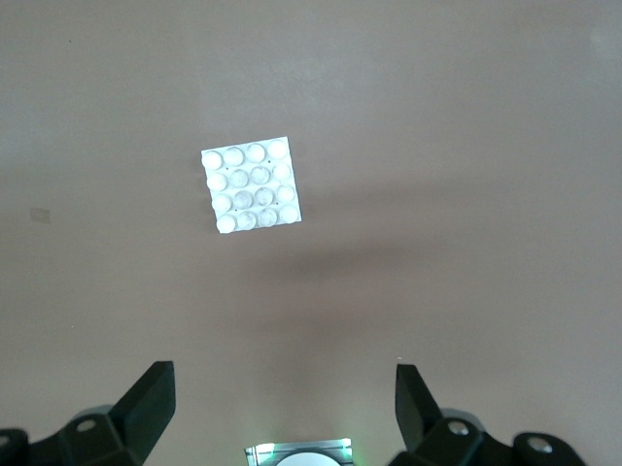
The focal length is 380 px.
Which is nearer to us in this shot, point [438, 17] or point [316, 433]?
Point [438, 17].
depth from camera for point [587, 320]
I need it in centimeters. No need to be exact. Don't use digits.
Sixty-two centimetres.
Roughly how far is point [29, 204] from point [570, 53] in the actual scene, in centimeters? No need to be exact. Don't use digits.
Eighty-two centimetres.
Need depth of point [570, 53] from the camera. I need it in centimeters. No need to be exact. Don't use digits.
Fifty-one centimetres.
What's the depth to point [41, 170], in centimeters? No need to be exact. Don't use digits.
Fifty-seven centimetres.
